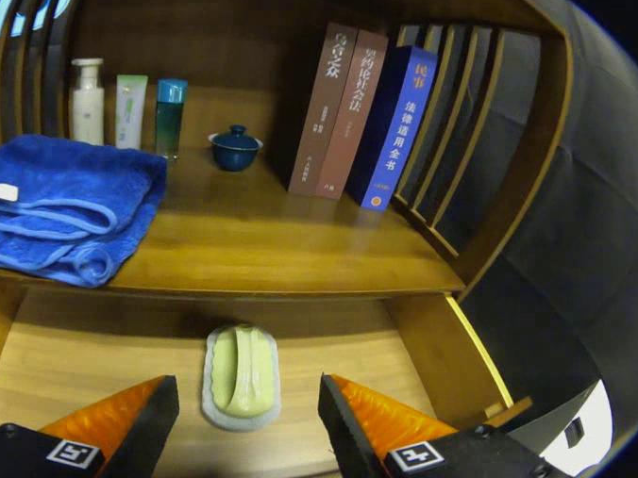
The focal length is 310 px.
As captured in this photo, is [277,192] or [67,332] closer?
[67,332]

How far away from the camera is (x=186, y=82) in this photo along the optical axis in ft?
1.040

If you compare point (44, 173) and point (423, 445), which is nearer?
point (423, 445)

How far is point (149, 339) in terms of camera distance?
0.270 m

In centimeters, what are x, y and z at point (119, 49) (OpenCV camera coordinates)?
(-27.5, -34.5, 30.8)

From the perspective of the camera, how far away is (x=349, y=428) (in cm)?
9.1

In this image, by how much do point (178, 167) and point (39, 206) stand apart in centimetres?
24.3

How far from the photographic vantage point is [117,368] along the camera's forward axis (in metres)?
0.227

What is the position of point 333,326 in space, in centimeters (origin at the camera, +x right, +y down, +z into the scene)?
(2.1, 12.5, 37.5)

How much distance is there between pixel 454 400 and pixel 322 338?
0.597ft

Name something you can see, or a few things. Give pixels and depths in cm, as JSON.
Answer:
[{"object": "pulled-open wooden drawer", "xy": [59, 357], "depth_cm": 20.3}, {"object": "countertop", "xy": [266, 244], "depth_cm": 28.7}]

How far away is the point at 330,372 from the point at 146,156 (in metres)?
0.325

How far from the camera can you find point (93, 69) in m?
0.251

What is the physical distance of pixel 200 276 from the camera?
22.5 centimetres

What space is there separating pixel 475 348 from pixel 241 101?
498mm

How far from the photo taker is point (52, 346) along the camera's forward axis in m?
0.208

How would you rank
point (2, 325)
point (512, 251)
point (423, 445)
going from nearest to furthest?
point (423, 445) → point (2, 325) → point (512, 251)

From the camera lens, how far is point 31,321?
0.704 feet
